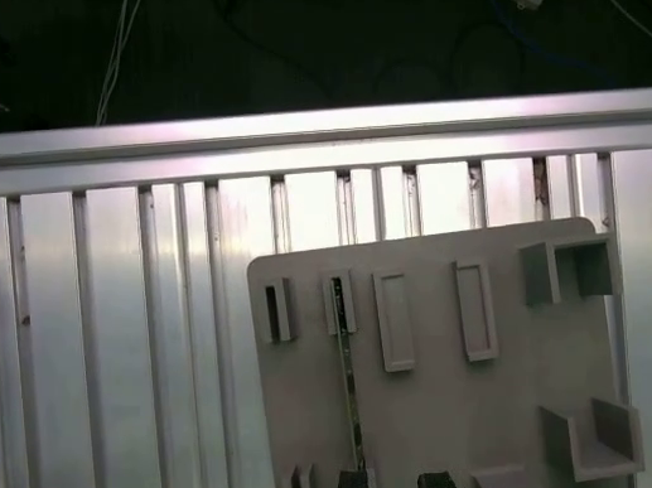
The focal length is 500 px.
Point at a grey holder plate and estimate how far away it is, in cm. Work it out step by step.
Location: (481, 346)
Edge pixels: (270, 435), (612, 391)
Apparent size = √((612 − 270)² + (435 − 391)²) = 345 px
True size ≈ 20.5 cm
Depth = focal length × true size / apparent size = 500 × 20.5 / 345 = 29.7 cm
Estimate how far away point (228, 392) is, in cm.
30.1
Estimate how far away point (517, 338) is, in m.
0.295
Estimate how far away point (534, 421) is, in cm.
29.4
